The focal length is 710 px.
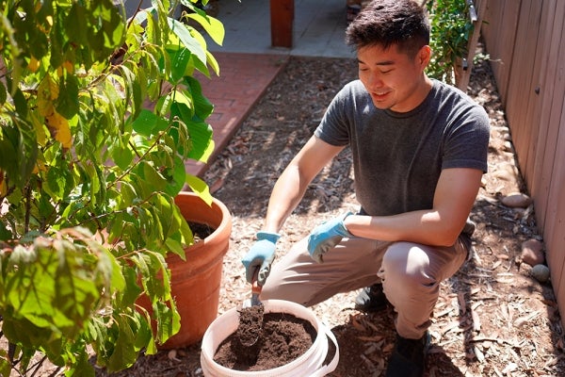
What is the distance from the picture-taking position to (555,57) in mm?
3723

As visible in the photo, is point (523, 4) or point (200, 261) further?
point (523, 4)

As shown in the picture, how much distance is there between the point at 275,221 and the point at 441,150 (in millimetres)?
685

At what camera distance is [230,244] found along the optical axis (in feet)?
12.6

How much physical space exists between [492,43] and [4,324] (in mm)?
5670

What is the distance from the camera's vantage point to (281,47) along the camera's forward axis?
7.04 m

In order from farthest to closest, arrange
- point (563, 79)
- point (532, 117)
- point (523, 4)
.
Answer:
point (523, 4), point (532, 117), point (563, 79)

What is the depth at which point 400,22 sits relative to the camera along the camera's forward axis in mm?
2424

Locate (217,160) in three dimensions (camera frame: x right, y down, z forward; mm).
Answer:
(-441, -190, 4816)

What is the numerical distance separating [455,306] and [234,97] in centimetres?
305

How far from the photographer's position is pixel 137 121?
7.10ft

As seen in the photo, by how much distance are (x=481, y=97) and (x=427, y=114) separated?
302 centimetres

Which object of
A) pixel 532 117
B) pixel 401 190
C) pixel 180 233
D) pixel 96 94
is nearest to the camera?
pixel 96 94

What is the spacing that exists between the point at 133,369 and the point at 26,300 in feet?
6.27

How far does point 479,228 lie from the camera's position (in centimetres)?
385

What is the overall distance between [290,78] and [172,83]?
4.36 meters

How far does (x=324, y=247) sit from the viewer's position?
271cm

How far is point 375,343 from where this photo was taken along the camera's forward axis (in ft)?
9.84

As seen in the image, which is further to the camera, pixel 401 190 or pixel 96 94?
pixel 401 190

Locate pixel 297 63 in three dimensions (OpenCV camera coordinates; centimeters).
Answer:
(14, -118, 668)

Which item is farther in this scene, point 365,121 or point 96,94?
point 365,121

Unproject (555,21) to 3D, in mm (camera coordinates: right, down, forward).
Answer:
(1475, -904, 3814)

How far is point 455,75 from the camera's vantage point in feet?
14.6
